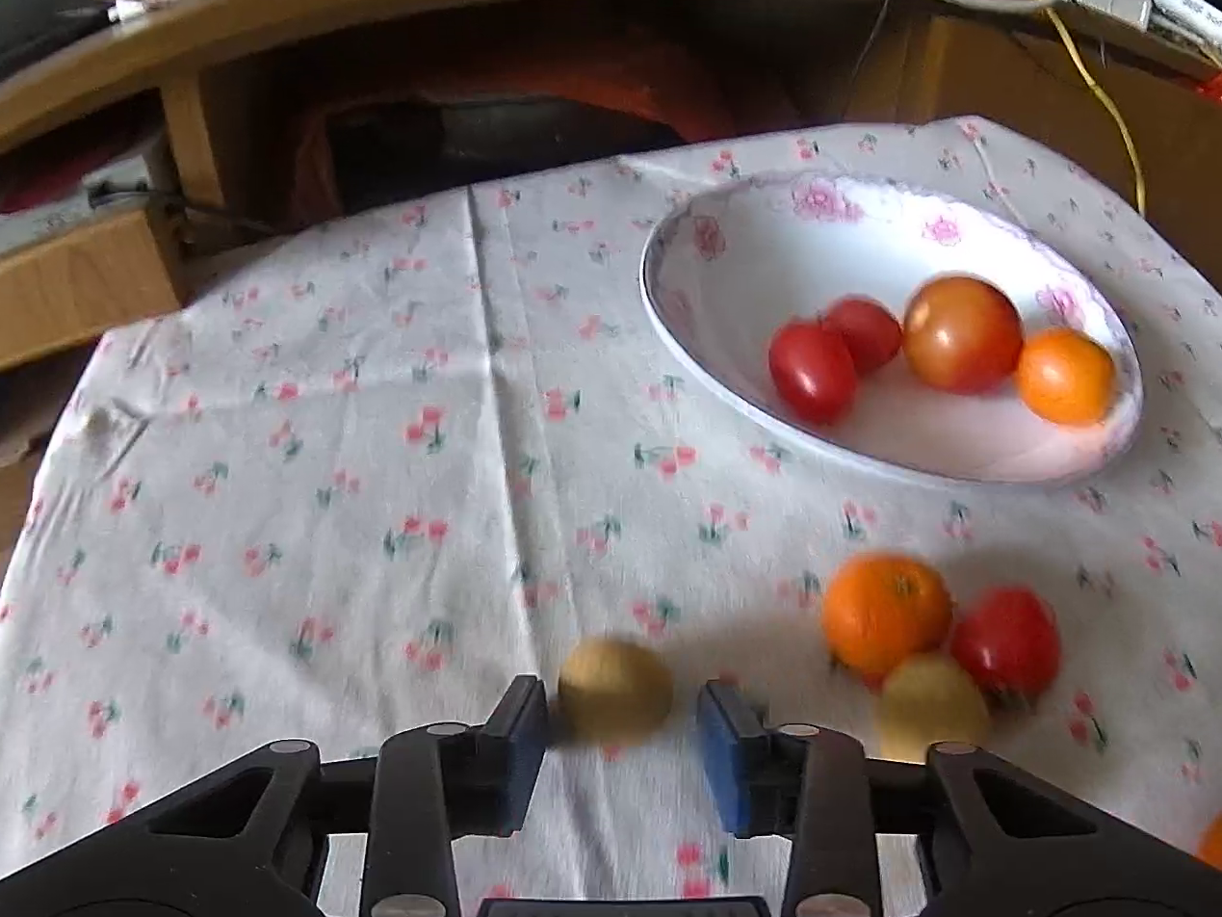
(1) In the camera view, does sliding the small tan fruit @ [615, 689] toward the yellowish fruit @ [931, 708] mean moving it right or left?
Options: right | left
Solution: right
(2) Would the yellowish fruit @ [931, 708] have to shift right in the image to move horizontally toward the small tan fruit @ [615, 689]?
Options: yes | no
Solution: no
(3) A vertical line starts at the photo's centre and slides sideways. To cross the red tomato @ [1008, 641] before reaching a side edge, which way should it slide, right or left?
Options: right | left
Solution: right
